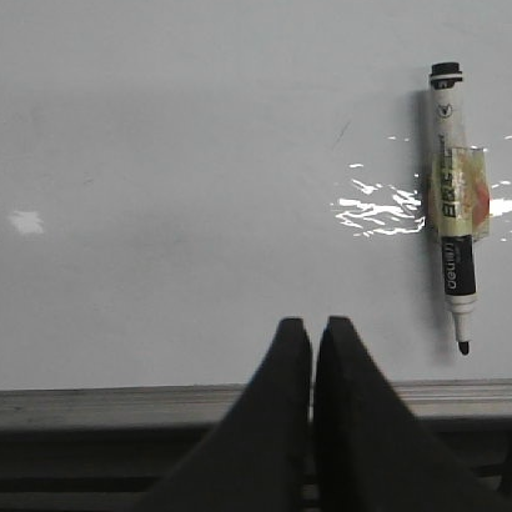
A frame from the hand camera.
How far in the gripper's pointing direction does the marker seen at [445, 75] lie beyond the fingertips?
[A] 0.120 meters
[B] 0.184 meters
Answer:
B
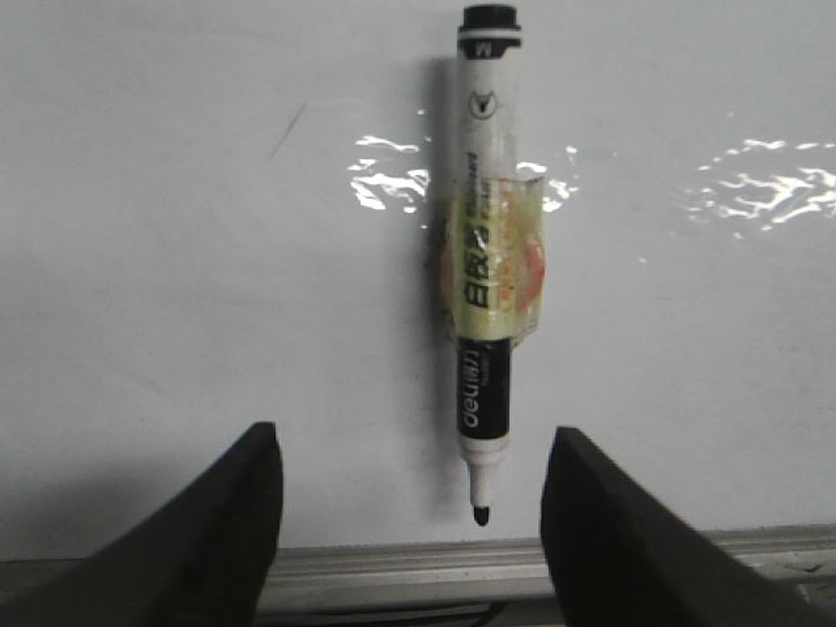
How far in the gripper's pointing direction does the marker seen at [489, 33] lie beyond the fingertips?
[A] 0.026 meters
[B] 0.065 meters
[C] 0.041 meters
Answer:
B
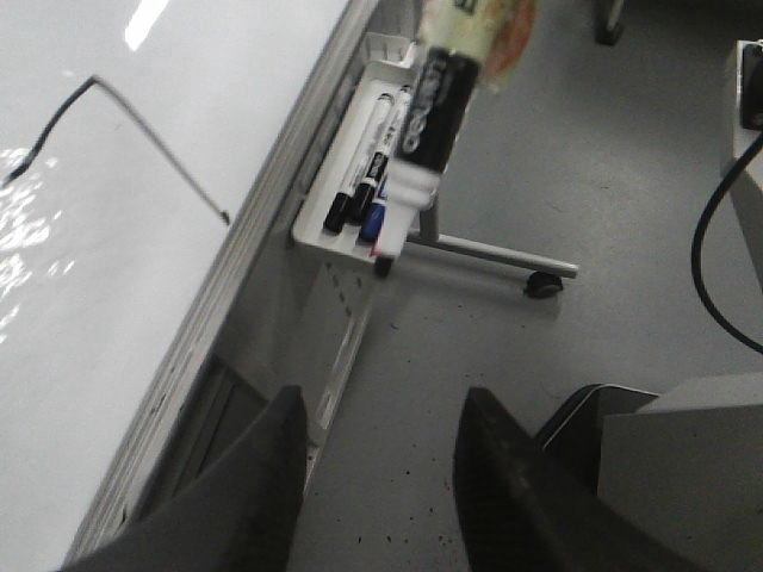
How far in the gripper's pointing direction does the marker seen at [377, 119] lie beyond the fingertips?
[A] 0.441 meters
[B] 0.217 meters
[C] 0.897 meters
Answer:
A
